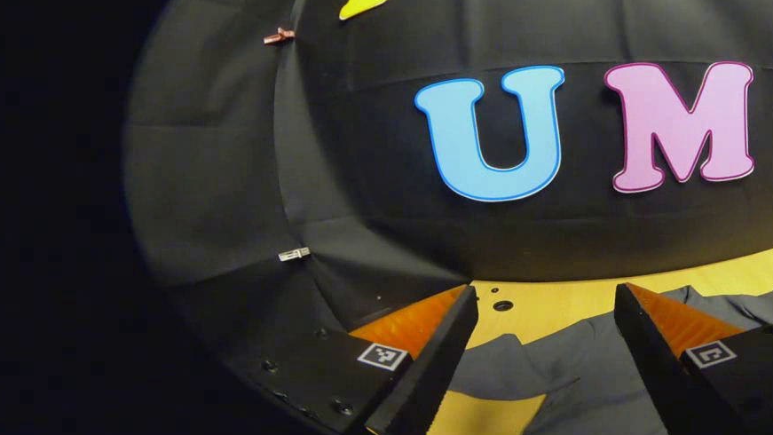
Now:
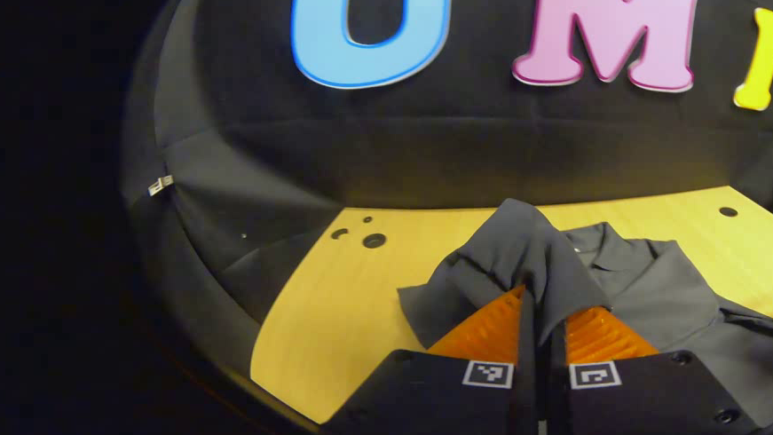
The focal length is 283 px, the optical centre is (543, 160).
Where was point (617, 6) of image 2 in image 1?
[684, 119]
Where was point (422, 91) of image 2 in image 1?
[545, 200]
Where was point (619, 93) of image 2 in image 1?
[695, 188]
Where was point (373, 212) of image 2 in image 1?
[498, 284]
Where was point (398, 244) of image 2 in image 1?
[523, 308]
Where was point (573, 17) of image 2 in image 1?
[653, 135]
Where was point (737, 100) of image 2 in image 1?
out of view
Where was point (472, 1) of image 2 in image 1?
[575, 130]
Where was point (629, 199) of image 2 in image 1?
[712, 264]
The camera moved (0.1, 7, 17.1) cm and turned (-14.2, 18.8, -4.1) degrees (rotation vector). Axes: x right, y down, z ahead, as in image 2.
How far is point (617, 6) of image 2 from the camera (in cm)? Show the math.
In image 1: (684, 119)
Lens distortion: too large to triangulate
Depth by eye ≈ 40.7 cm
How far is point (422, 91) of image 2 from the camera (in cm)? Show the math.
In image 1: (545, 200)
Lens distortion: too large to triangulate
Depth by eye ≈ 43.8 cm
